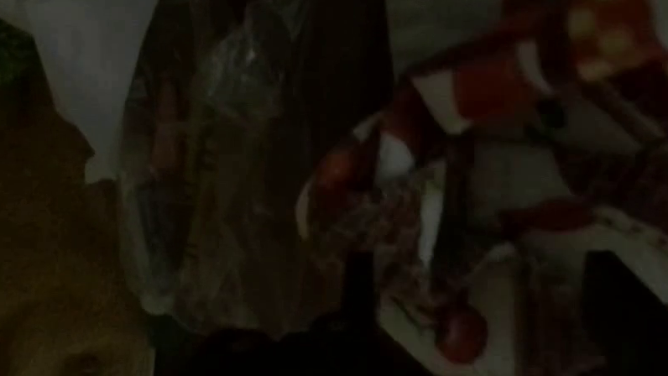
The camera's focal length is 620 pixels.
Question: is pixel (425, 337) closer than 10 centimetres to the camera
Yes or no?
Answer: No.

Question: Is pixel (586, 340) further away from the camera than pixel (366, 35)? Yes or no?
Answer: No.

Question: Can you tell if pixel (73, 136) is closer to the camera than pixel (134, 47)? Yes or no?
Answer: No.

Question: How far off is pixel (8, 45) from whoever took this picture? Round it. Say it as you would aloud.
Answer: Twenty-four centimetres.

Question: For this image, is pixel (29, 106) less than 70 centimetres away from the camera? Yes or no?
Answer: Yes.

